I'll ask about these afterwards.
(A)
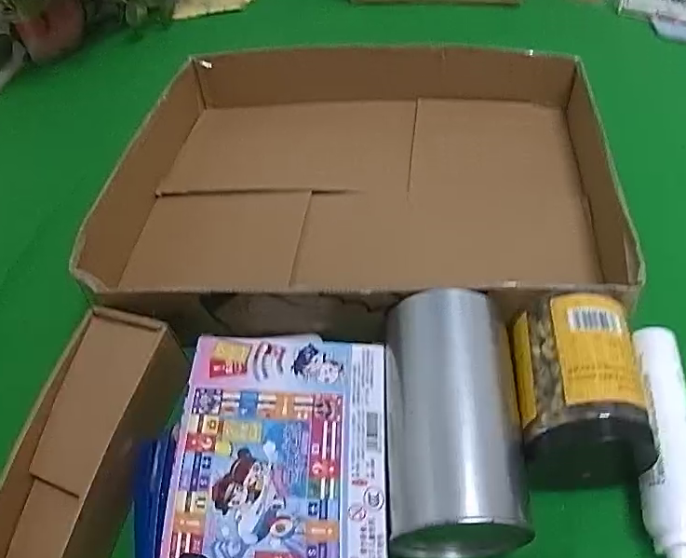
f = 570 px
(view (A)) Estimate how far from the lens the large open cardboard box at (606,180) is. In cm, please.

about 43.1 cm

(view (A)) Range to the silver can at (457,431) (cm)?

about 28.4 cm

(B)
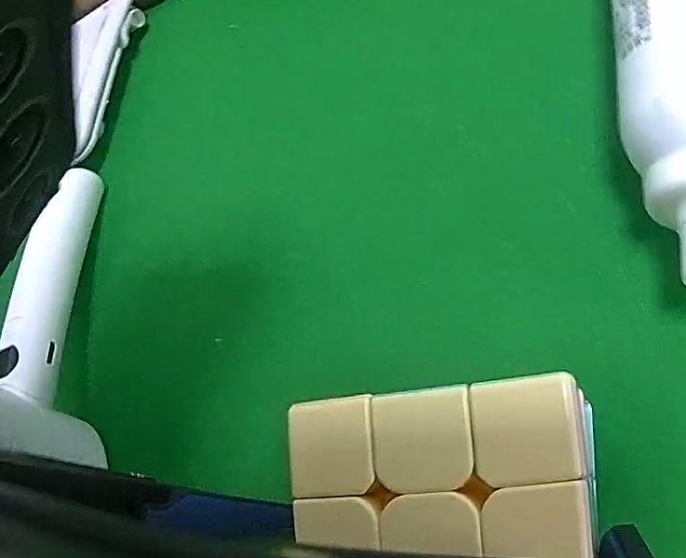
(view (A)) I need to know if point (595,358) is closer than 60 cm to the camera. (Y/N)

Y

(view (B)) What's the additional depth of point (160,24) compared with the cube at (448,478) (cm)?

about 17.8 cm

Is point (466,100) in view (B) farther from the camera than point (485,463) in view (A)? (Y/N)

N

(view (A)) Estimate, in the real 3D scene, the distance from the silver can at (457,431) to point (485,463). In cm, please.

about 2.2 cm

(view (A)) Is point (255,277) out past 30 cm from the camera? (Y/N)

Y

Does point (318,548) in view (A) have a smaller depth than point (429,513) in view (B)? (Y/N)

N

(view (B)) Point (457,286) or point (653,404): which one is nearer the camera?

point (653,404)

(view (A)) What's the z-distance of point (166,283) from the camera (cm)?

about 47.2 cm

